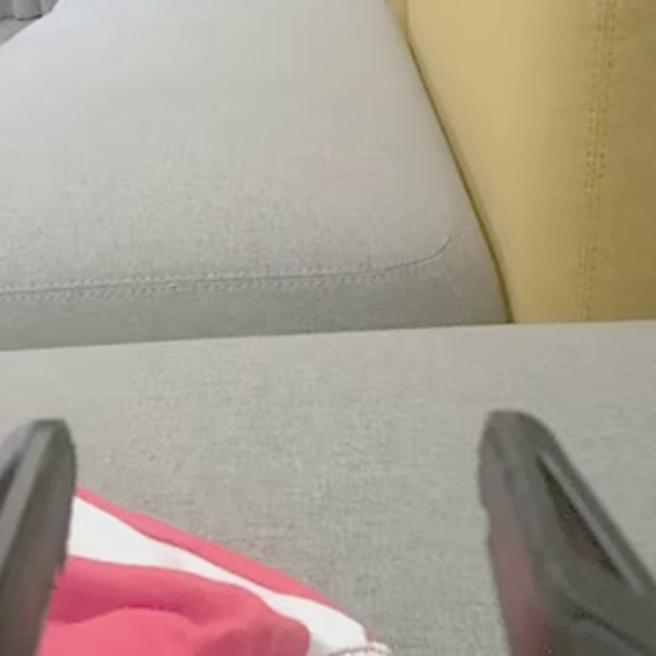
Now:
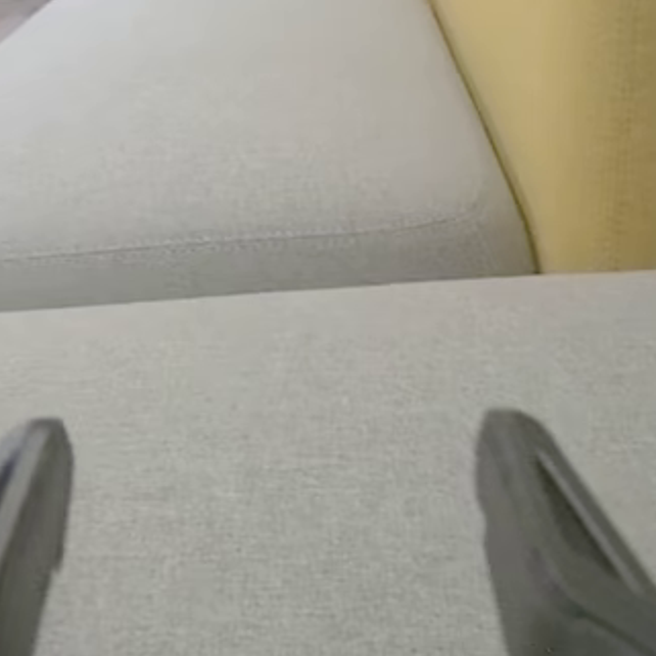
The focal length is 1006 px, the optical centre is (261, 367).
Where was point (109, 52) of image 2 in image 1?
[77, 81]
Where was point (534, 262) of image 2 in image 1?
[505, 309]
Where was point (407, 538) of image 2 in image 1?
[357, 621]
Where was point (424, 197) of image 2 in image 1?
[392, 238]
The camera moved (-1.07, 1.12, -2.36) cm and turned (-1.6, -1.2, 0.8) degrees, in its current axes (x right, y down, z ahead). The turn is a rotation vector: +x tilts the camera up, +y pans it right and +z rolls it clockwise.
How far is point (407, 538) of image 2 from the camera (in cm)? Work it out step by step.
Same point in image 1: (357, 621)
Lens distortion: small
Without the rotation = (357, 621) rotated by (1.6, 1.2, -0.8) degrees = (381, 590)
Shift in y = 590 - 538 = 52 px
Pixels from centre = 590 - 367 = 223 px
Depth = (focal length * move down - pixels from centre * move ahead) / shift = (1006 * 1.12 - 223 * (-2.36)) / 52 = (1126.72 - (-526.28)) / 52 = 1653 / 52 = 31.8 cm
